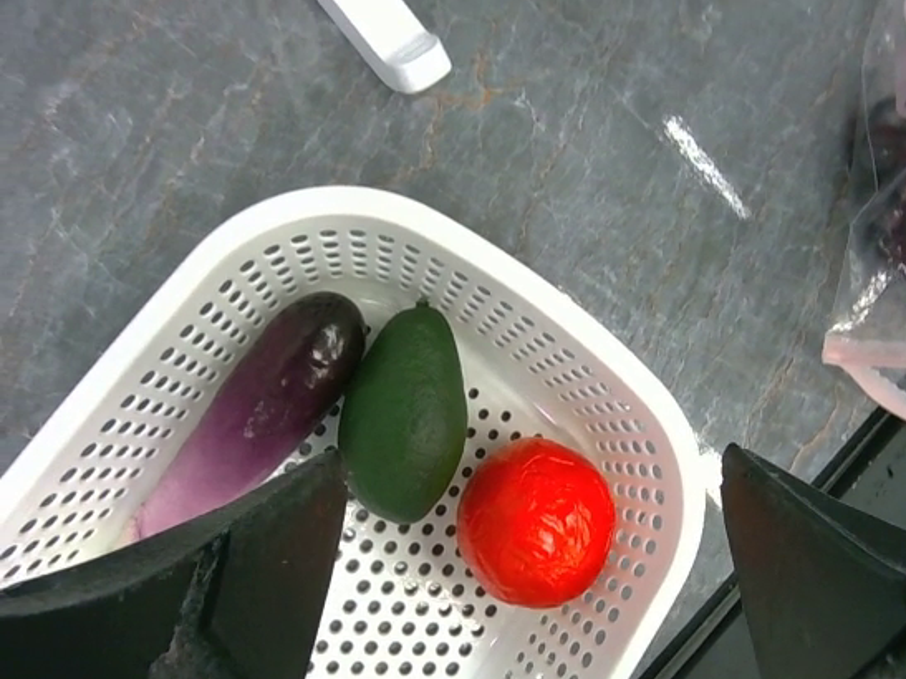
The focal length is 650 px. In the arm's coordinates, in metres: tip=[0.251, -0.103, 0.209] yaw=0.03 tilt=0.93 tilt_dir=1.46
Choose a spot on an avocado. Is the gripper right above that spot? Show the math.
Avocado: at (403, 428)
Spot straight below the gripper: (465, 433)
Gap right in the image ≈ -0.032 m
Gap up in the image ≈ 0.005 m
Image right, in the arm's axes = (cos(yaw), sin(yaw)) = (cos(0.03), sin(0.03)) = (1.000, 0.030)
Image up, in the arm's axes = (-sin(yaw), cos(yaw)) = (-0.030, 1.000)
Move = gap right × image right + gap up × image up = -0.032 × (1.000, 0.030) + 0.005 × (-0.030, 1.000) = (-0.032, 0.004) m
Target = tip + move = (0.251, -0.103) + (-0.032, 0.004) = (0.219, -0.099) m
Length of the move = √((-0.032)² + 0.004²) = 0.032 m
Lined up (within 0.02 m)? 0.032 ≥ 0.02, so no
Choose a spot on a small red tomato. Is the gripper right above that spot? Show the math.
Small red tomato: at (535, 515)
Spot straight below the gripper: (465, 433)
Gap right in the image ≈ 0.025 m
Gap up in the image ≈ -0.034 m
Image right, in the arm's axes = (cos(yaw), sin(yaw)) = (cos(0.03), sin(0.03)) = (1.000, 0.030)
Image up, in the arm's axes = (-sin(yaw), cos(yaw)) = (-0.030, 1.000)
Move = gap right × image right + gap up × image up = 0.025 × (1.000, 0.030) + (-0.034) × (-0.030, 1.000) = (0.026, -0.033) m
Target = tip + move = (0.251, -0.103) + (0.026, -0.033) = (0.277, -0.136) m
Length of the move = √(0.026² + (-0.033)²) = 0.042 m
Lined up (within 0.02 m)? 0.042 ≥ 0.02, so no
